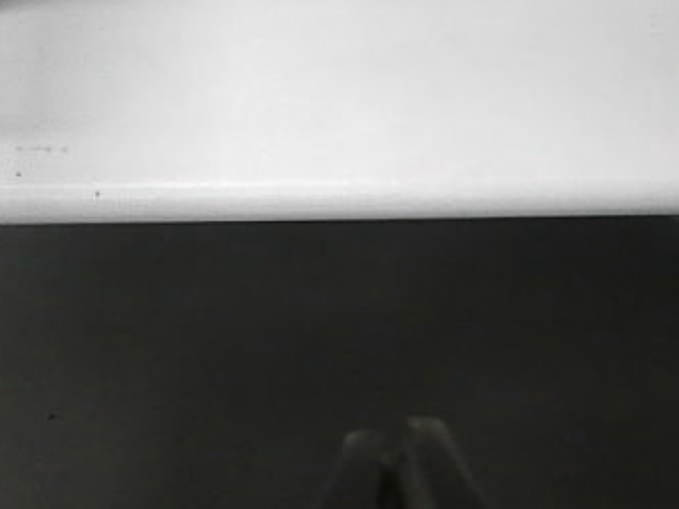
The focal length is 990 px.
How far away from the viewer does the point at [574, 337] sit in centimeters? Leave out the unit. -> 103.5
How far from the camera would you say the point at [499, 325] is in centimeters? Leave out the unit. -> 104.4
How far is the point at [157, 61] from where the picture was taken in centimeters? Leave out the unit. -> 41.7
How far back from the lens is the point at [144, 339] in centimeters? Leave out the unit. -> 106.3
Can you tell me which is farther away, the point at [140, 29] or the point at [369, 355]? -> point at [369, 355]
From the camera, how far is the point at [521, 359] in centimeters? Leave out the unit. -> 102.9
